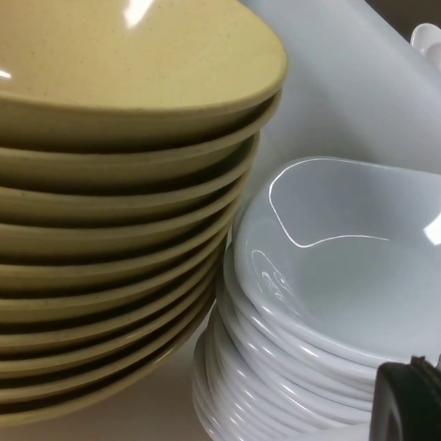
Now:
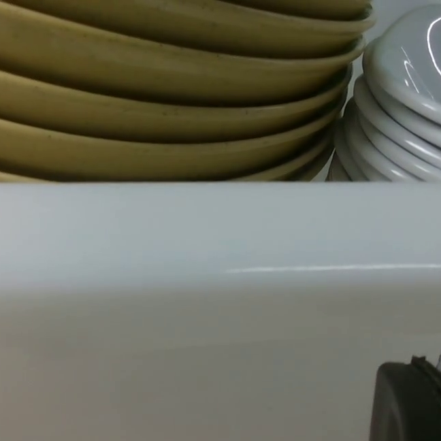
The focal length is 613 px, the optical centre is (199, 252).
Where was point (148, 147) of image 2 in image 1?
[50, 361]
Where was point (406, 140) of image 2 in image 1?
[260, 328]
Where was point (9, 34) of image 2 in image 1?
out of view
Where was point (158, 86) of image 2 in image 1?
[53, 319]
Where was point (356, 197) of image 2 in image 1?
out of view
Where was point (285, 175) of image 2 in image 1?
[174, 335]
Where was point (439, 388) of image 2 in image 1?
on the gripper
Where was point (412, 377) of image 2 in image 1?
on the gripper
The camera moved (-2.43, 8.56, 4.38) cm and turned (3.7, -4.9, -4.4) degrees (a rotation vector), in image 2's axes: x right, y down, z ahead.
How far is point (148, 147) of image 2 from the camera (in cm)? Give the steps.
Same point in image 1: (50, 361)
Lens distortion: small
With the camera's turn undone = (50, 361) rotated by (-3.7, 4.9, 4.4) degrees = (94, 390)
Shift in y = 390 − 147 = 243 px
Pixels from centre = 390 − 252 = 138 px
Depth = (focal length × move down − pixels from centre × move ahead) / shift = (613 × 8.56 − 138 × 4.38) / 243 = (5247.28 − 604.44) / 243 = 4642.84 / 243 = 19.1 cm
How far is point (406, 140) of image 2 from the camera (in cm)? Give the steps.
Same point in image 1: (260, 328)
Lens distortion: small
With the camera's turn undone = (260, 328) rotated by (-3.7, 4.9, 4.4) degrees = (307, 376)
Shift in y = 376 − 140 = 236 px
Pixels from centre = 376 − 252 = 124 px
Depth = (focal length × move down − pixels from centre × move ahead) / shift = (613 × 8.56 − 124 × 4.38) / 236 = (5247.28 − 543.12) / 236 = 4704.16 / 236 = 19.9 cm
